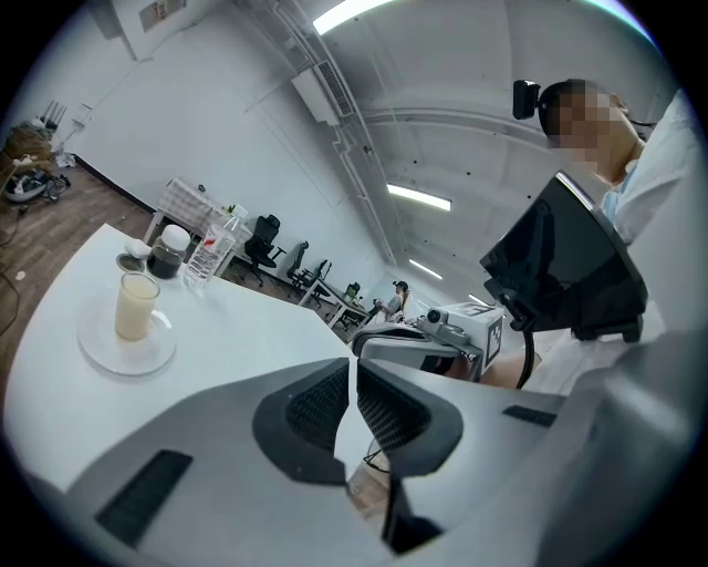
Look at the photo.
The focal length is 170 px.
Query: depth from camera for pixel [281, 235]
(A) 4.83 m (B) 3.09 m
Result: (B) 3.09 m
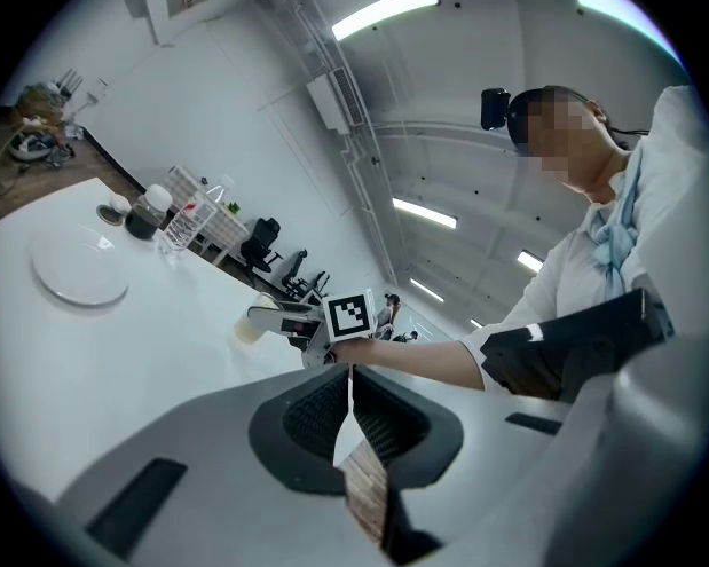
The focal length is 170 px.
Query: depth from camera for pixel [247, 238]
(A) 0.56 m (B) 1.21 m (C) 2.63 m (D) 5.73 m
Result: (C) 2.63 m
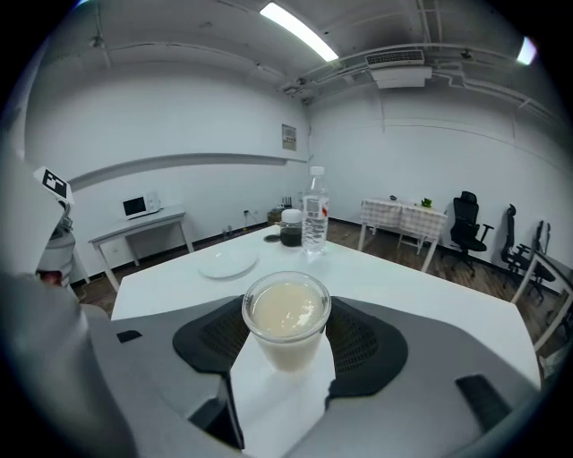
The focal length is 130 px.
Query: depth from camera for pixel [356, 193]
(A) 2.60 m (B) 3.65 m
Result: (A) 2.60 m
